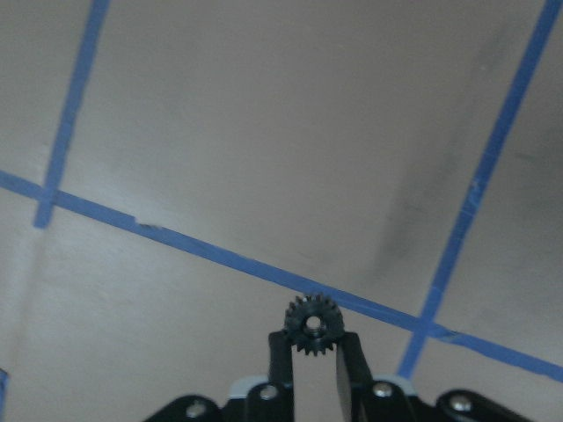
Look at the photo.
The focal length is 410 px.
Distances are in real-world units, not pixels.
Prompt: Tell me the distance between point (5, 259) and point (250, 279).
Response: Best guess: 6.2in.

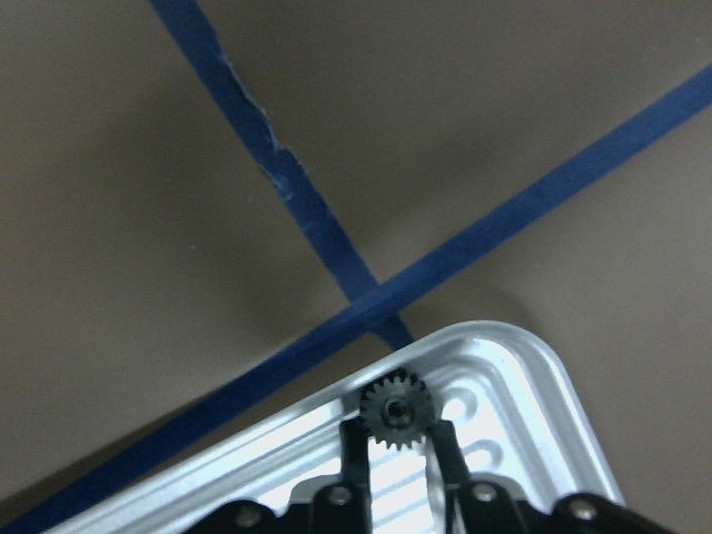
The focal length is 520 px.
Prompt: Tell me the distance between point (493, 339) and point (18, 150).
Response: Best guess: 5.7in.

